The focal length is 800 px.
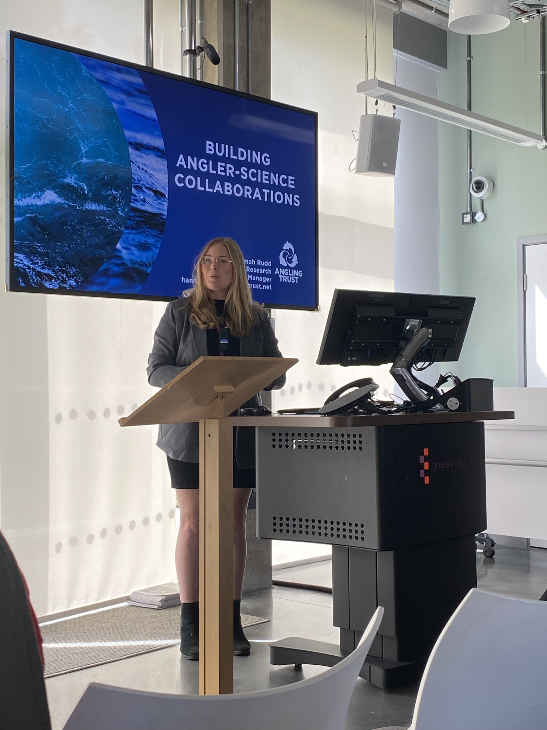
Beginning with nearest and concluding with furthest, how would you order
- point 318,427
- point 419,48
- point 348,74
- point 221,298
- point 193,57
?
point 318,427 → point 221,298 → point 193,57 → point 348,74 → point 419,48

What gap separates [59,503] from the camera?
3594mm

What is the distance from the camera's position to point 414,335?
2869 mm

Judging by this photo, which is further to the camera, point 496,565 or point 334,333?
point 496,565

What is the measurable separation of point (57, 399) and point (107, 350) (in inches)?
14.1

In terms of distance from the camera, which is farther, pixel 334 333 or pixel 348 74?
pixel 348 74

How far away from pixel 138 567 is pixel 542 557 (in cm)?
255

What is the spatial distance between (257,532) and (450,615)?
81 centimetres

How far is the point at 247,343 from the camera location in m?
3.18

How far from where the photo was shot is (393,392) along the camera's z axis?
222 inches

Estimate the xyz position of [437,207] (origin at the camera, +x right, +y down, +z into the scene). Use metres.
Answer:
(1.34, -1.29, 6.54)

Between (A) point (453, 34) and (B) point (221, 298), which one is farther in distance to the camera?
(A) point (453, 34)

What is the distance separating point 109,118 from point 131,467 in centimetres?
164

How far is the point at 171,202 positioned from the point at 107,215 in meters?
0.38

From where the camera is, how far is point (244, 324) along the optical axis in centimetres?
317

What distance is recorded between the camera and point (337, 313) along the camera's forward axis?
2.73 metres

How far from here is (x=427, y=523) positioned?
2.68 m

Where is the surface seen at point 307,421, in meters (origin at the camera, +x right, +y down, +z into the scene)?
(0.10, 0.17, 2.44)

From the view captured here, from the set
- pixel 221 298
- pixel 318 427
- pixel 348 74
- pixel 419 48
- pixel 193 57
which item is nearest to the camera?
pixel 318 427

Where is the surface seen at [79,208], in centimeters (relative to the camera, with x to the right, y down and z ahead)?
(-85, -68, 349)

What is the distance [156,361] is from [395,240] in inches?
136

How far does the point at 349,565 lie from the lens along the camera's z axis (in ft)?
9.30

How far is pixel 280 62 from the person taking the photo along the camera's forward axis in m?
4.75
